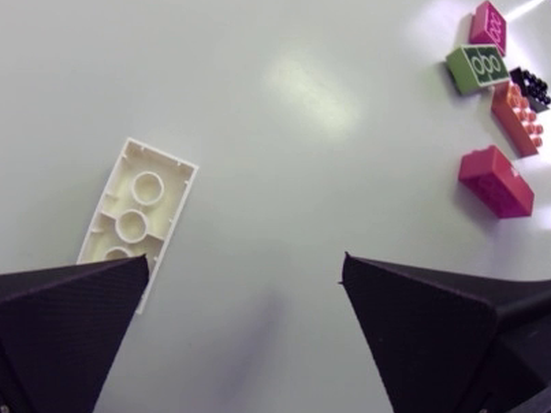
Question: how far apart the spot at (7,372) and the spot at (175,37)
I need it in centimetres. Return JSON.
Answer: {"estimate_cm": 16.0}

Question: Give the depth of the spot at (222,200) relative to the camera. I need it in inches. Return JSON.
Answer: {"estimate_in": 5.6}

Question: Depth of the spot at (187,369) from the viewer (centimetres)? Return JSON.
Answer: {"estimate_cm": 13.2}

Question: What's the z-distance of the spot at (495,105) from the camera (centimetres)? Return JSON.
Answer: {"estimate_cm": 19.8}

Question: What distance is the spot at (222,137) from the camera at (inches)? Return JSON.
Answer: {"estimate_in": 5.6}

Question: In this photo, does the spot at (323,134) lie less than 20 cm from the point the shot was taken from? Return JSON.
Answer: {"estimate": true}

